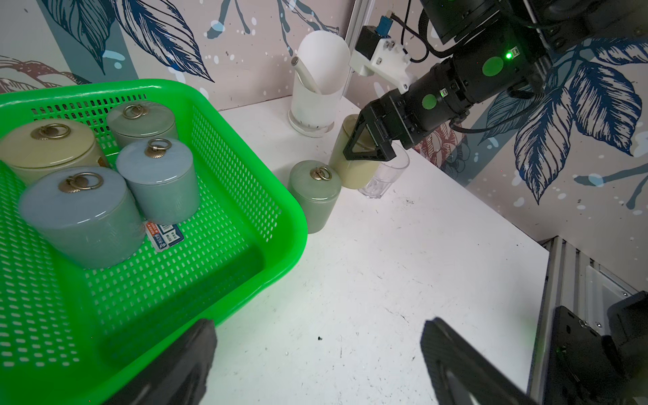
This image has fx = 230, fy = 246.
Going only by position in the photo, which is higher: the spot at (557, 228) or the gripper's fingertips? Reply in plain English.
The spot at (557, 228) is higher in the photo.
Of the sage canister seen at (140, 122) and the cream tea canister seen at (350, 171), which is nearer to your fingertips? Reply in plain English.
My pick is the cream tea canister.
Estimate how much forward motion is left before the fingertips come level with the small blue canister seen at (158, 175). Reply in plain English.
18.7 centimetres more.
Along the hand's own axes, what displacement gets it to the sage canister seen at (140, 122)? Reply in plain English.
Using the gripper's own axes, the move from the fingertips to the sage canister seen at (140, 122) is 24.3 centimetres to the left, 3.4 centimetres up and 25.5 centimetres forward.
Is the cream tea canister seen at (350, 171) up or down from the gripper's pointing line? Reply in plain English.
In the gripper's frame, the vertical direction toward the cream tea canister seen at (350, 171) is down.
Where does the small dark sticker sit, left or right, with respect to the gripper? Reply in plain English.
Hmm, left.
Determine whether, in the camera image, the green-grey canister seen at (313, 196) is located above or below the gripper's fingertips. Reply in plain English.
The green-grey canister seen at (313, 196) appears above the gripper's fingertips in the camera image.
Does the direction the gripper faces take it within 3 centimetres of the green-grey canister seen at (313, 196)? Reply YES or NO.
NO.
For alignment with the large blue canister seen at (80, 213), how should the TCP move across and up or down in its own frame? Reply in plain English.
Go 23.0 centimetres to the left and 2.4 centimetres down.
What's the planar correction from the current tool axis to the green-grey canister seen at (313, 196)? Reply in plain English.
In the end effector's frame, pointing the fingers straight at the green-grey canister seen at (313, 196) calls for a shift of 0.9 centimetres to the left and 5.2 centimetres down.
